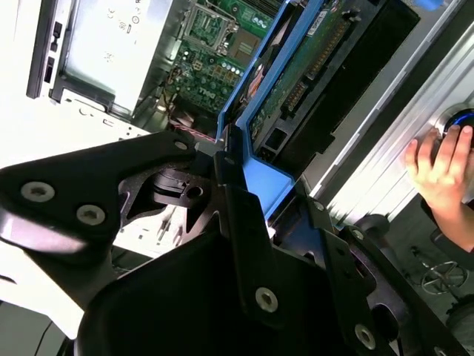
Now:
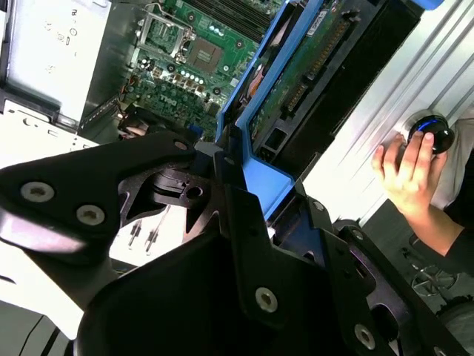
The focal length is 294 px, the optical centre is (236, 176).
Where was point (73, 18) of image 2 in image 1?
[137, 6]
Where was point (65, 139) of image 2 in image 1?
[120, 129]
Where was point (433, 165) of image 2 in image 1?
[470, 158]
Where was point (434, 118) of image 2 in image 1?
[470, 111]
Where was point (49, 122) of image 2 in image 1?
[104, 111]
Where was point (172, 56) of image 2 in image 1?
[213, 48]
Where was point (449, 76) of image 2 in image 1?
out of view
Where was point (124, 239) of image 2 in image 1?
[153, 234]
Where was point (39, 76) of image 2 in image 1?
[97, 64]
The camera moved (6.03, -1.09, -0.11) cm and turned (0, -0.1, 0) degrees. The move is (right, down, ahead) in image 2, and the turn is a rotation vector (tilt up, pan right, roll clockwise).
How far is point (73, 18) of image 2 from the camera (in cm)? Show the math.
In image 1: (137, 6)
Lens distortion: small
Without the rotation = (137, 6) rotated by (0, 0.1, 0) degrees = (138, 6)
Disparity in x = 138 - 73 = 65 px
Pixels from centre = 138 - 236 = -98 px
Depth = (focal length · move right - pixels from centre · move ahead) / disparity = (294 · 6.03 - (-98) · (-0.11)) / 65 = (1772.82 - 10.78) / 65 = 1762.04 / 65 = 27.1 cm
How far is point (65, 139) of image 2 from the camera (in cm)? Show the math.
In image 1: (120, 129)
Lens distortion: small
Without the rotation = (120, 129) rotated by (0, 0.1, 0) degrees = (121, 129)
Disparity in x = 121 - 65 = 56 px
Pixels from centre = 121 - 236 = -115 px
Depth = (focal length · move right - pixels from centre · move ahead) / disparity = (294 · 6.03 - (-115) · (-0.11)) / 56 = (1772.82 - 12.65) / 56 = 1760.17 / 56 = 31.4 cm
